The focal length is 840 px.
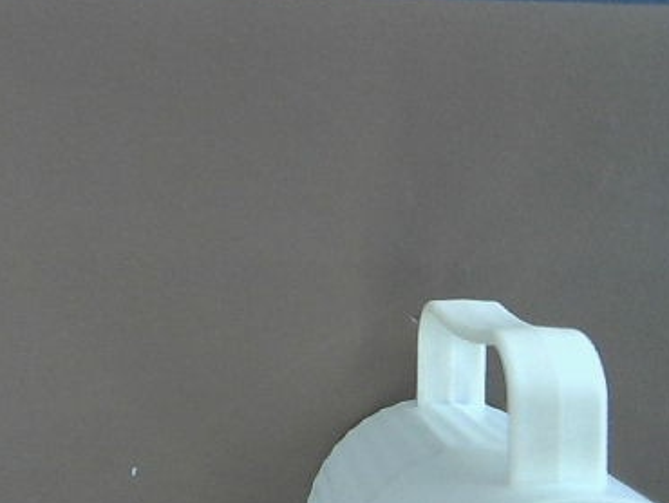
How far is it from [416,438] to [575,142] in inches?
3.91

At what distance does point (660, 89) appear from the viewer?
25.2cm

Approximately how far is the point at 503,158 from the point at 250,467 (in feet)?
0.375

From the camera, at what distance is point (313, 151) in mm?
239

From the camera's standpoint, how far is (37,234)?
0.229 metres

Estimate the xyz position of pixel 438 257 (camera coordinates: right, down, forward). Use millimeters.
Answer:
(29, 2, 245)

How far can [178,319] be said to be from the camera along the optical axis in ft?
0.772

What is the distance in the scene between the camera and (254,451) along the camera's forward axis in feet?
0.787

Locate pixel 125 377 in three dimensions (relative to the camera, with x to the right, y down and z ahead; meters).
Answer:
(-0.059, 0.036, 0.234)

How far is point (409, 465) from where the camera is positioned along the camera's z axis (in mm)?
195

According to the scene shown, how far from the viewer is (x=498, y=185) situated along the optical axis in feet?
0.809

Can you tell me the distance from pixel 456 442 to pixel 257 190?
8.7 centimetres

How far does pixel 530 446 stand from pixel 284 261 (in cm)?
9.6

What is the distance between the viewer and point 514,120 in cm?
24.7

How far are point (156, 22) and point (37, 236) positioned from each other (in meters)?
0.069

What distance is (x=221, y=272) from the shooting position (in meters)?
0.237

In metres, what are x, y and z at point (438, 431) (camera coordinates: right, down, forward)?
(0.025, 0.044, 0.210)

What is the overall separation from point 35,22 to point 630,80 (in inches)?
6.68
